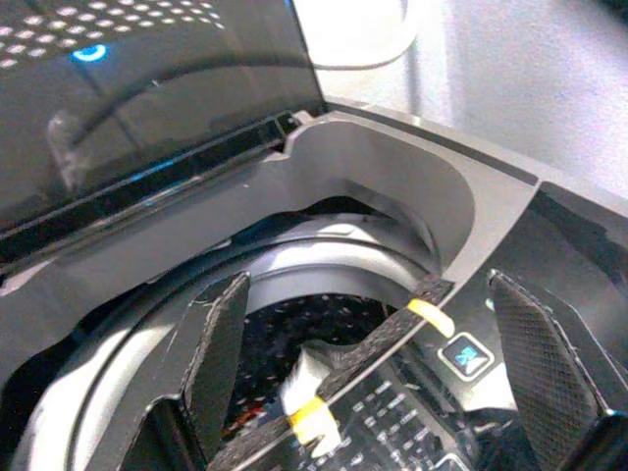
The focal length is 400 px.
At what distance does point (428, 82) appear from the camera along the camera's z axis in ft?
2.40

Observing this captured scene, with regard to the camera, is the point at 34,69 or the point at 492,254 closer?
the point at 492,254

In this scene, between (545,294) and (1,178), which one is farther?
(1,178)

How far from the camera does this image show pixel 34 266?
36.0cm

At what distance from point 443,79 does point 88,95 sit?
1.996 feet

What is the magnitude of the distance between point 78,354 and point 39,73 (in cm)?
27.5

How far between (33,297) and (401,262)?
1.204ft

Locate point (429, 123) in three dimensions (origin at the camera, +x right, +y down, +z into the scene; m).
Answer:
(0.101, -0.100, 0.360)

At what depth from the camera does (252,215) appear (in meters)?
0.45

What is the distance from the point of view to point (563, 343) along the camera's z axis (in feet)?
0.25

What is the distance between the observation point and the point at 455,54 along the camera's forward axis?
71.8cm

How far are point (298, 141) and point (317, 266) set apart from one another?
15.0 cm

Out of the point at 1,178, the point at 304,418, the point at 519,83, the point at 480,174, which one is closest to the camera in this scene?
the point at 304,418

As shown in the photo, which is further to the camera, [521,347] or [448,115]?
[448,115]

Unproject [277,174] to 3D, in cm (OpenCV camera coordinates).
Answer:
(-4.4, -6.5, 43.6)

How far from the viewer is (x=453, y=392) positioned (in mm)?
173

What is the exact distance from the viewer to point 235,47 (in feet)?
1.34

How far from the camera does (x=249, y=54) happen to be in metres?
0.42

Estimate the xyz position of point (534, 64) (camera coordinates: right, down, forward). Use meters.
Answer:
(0.332, -0.259, 0.606)

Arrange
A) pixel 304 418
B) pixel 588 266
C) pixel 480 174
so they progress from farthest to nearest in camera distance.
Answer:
pixel 480 174
pixel 588 266
pixel 304 418

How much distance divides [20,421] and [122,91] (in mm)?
316

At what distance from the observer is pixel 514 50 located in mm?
623

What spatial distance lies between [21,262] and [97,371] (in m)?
0.13
